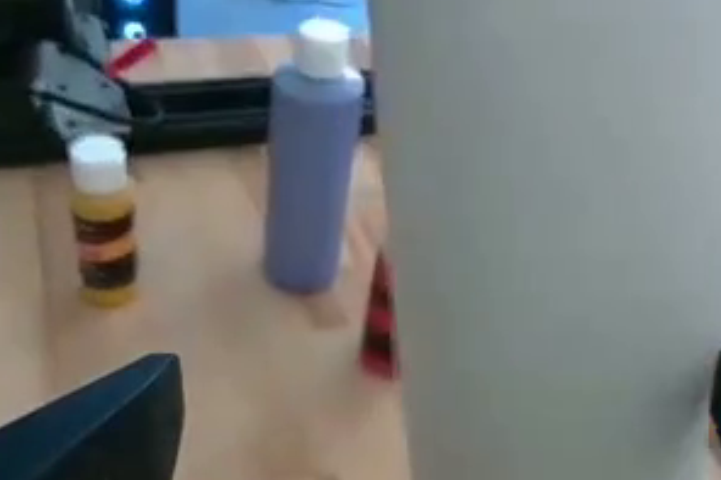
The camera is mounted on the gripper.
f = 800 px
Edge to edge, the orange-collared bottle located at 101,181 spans 30 mm.
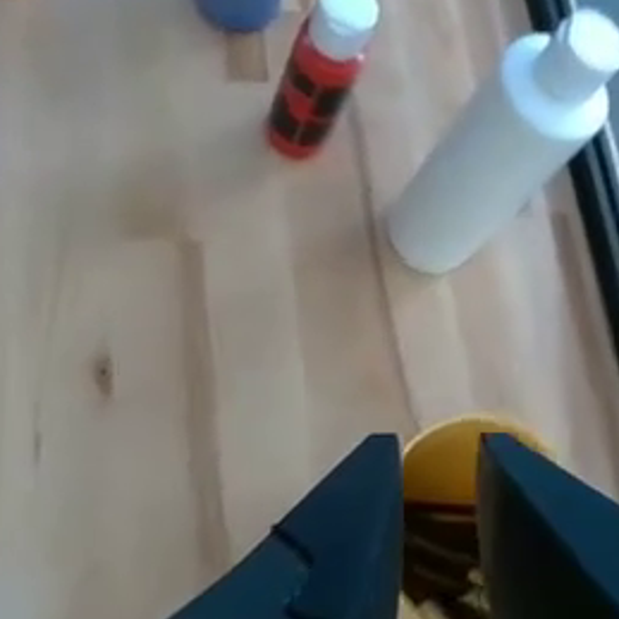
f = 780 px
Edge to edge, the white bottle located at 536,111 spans 45 mm.
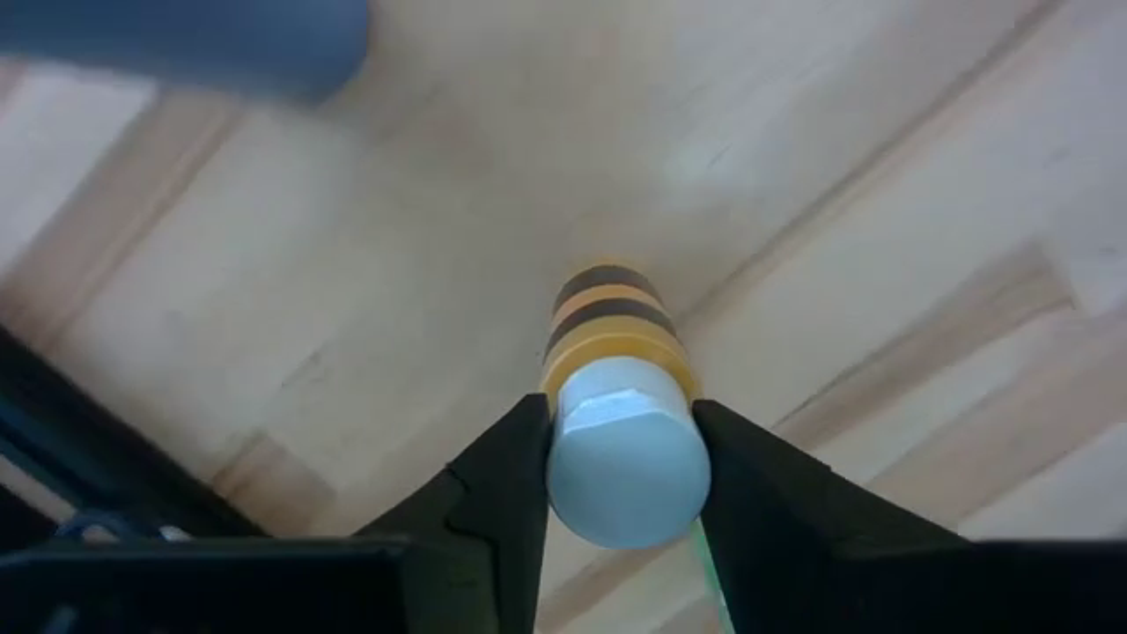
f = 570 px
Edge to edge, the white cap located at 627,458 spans 24 mm.
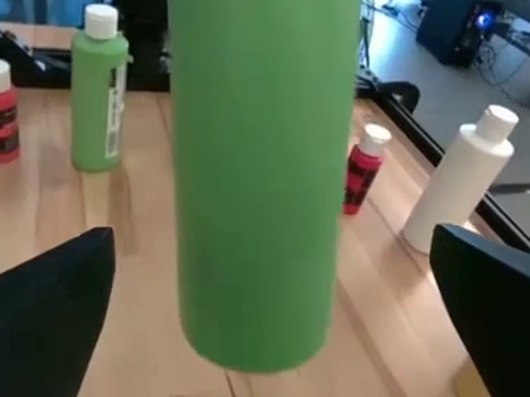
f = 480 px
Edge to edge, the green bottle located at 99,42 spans 48 mm.
